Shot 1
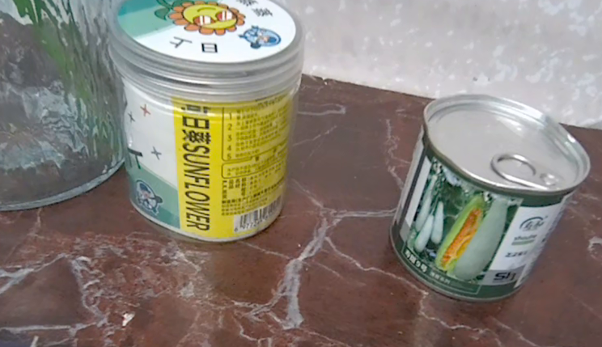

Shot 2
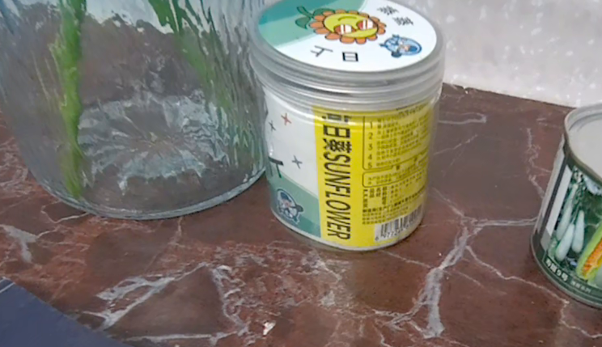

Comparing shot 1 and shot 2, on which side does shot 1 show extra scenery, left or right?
Right.
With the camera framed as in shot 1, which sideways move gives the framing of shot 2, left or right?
Left.
